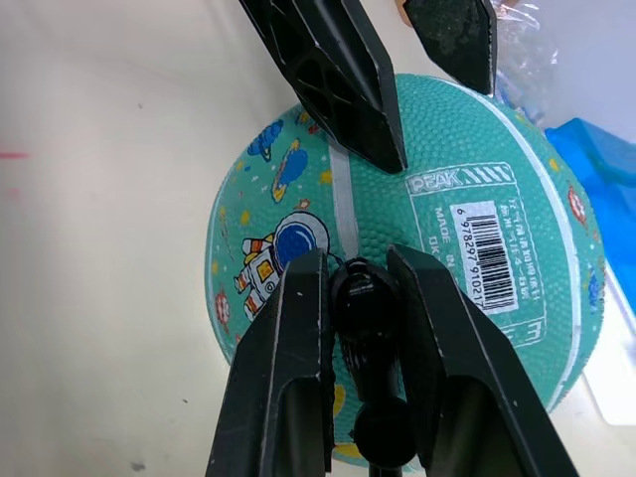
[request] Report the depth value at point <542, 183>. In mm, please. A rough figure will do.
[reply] 112 mm
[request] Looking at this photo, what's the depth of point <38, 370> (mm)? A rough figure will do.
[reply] 164 mm
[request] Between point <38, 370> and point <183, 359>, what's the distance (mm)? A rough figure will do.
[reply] 61 mm
